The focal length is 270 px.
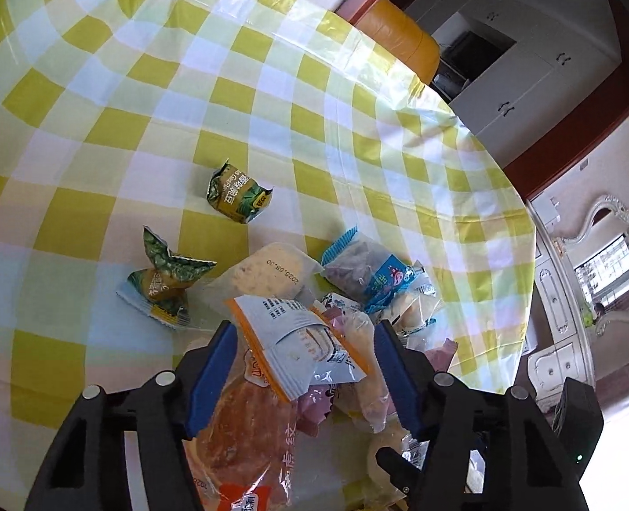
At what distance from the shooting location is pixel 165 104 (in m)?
0.229

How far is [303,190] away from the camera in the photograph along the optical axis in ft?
0.957

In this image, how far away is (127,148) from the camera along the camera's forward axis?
0.185 metres

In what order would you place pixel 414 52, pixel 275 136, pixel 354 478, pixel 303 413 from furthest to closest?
1. pixel 414 52
2. pixel 275 136
3. pixel 354 478
4. pixel 303 413

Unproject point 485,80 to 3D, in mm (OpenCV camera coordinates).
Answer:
(1461, -1484, 1586)

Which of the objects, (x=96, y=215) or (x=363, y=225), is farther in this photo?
(x=363, y=225)

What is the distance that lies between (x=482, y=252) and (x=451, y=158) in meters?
0.213

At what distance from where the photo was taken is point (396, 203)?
400 mm

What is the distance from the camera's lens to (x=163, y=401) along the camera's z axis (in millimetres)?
59

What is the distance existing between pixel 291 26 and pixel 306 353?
1.516 ft

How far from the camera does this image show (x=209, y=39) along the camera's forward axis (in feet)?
0.866

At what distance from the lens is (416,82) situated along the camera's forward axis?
1.506 feet

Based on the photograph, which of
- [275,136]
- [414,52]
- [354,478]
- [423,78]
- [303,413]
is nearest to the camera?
[303,413]

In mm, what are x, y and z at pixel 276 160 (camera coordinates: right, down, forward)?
(-42, -107, 290)

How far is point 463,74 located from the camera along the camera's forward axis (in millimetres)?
2077

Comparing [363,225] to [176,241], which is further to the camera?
[363,225]

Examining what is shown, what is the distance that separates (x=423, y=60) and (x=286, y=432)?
63.67 inches

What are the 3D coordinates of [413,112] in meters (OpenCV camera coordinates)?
(0.211, -0.303, 0.491)

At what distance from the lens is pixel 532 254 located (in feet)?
1.313

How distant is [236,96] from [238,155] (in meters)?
0.107

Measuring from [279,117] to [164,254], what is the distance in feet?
0.883

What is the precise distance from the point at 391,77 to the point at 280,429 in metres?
0.568
